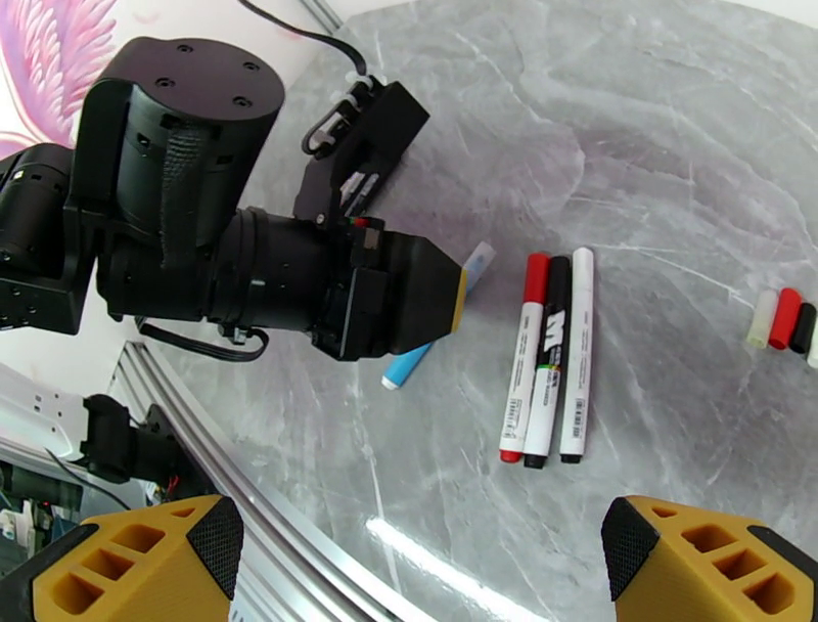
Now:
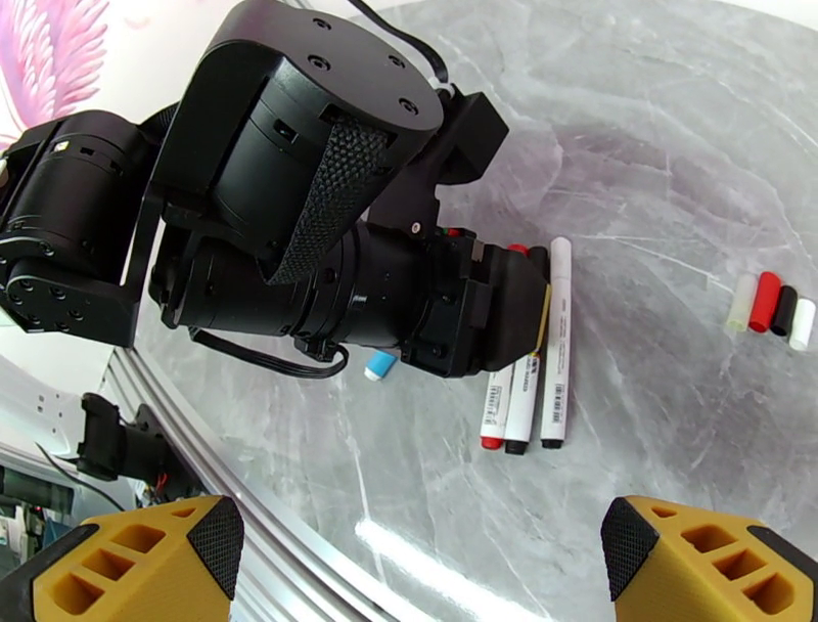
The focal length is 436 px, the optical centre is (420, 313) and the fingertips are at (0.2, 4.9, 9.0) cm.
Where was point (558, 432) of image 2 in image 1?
[578, 447]
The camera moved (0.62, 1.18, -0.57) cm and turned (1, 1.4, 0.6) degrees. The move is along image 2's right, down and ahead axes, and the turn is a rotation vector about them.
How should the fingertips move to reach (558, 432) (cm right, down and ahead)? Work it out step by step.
Match in image 1: (578, 447)
Lens distortion: too large to triangulate
Estimated depth ≈ 24.7 cm
Right of the camera ≈ 8.4 cm
Down from the camera ≈ 7.2 cm
Offset = (right, down, depth) − fingertips = (8.4, 7.2, 24.7) − (0.2, 4.9, 9.0) = (8.2, 2.3, 15.7) cm
If I closed now, would that point be between the fingertips? no
